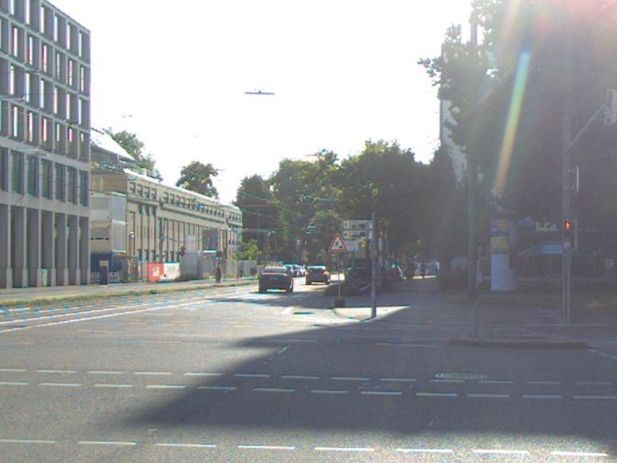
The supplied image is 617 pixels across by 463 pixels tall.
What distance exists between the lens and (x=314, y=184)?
79.7 meters

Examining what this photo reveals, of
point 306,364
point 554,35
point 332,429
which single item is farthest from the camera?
point 554,35

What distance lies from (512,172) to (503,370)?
3053 cm

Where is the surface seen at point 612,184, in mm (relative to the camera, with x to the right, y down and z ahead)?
(10521, -1573, 43534)

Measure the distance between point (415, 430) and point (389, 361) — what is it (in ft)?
28.0

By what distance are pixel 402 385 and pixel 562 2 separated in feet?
116

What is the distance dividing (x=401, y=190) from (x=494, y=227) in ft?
44.0

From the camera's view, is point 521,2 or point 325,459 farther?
point 521,2

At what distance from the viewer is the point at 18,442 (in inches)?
452

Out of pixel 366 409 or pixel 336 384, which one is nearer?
pixel 366 409

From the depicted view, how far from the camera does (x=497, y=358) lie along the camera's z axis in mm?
21598

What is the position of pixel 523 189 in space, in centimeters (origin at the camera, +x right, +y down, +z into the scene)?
(768, -146, 4528)

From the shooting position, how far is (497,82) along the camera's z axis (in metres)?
52.8

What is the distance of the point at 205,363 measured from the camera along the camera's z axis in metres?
20.3

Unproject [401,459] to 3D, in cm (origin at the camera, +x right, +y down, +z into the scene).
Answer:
(77, 180, 1051)

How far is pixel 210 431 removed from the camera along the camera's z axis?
12.4 meters

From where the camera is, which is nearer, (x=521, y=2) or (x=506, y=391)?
(x=506, y=391)

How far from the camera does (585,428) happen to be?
12.8 metres

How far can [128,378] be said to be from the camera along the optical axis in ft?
58.1

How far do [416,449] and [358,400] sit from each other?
4.15 metres

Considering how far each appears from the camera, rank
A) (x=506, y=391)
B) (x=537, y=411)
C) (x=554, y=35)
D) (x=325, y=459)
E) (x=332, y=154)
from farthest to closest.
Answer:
1. (x=332, y=154)
2. (x=554, y=35)
3. (x=506, y=391)
4. (x=537, y=411)
5. (x=325, y=459)

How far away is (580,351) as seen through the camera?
74.0ft

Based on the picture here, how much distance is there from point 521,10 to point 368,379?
3576cm
